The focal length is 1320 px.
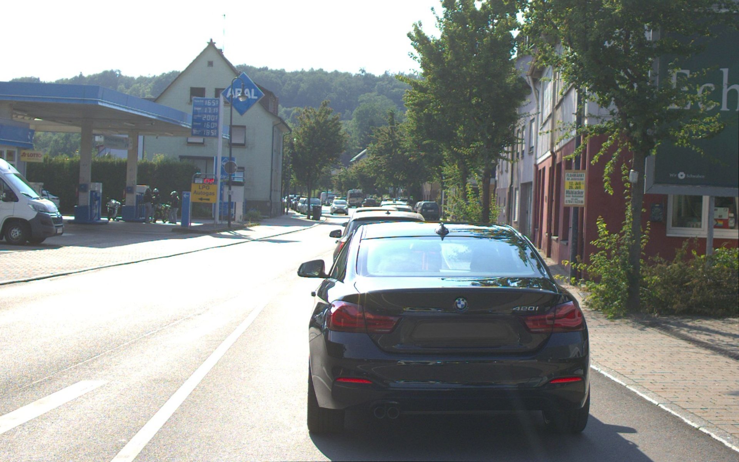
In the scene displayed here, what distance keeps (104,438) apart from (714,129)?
10.8 metres

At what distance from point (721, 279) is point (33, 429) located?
454 inches

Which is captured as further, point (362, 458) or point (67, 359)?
point (67, 359)

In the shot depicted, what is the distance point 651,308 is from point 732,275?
117 centimetres

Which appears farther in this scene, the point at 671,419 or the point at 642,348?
the point at 642,348

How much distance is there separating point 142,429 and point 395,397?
216cm

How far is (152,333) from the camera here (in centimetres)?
1531

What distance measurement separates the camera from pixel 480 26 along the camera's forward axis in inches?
1393

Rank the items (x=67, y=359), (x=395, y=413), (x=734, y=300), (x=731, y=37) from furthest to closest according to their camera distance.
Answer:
(x=734, y=300), (x=731, y=37), (x=67, y=359), (x=395, y=413)

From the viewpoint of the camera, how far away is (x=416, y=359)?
295 inches

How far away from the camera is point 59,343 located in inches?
550

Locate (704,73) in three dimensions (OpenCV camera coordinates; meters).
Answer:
(4.87, -2.19, 19.02)

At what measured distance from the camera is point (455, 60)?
117 ft

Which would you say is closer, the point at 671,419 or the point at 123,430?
the point at 123,430

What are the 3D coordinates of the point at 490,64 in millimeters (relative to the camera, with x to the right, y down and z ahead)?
(3233, -4226, 34600)

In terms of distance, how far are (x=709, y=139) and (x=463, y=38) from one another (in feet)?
58.6

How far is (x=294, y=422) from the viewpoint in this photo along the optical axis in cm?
914

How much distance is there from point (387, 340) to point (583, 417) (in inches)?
47.2

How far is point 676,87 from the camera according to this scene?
1593 cm

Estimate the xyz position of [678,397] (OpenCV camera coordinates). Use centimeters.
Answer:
(246, 134, 1044)

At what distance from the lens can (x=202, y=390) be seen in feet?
35.0

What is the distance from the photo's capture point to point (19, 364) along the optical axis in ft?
40.4

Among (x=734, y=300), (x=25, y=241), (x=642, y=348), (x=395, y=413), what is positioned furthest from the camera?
(x=25, y=241)
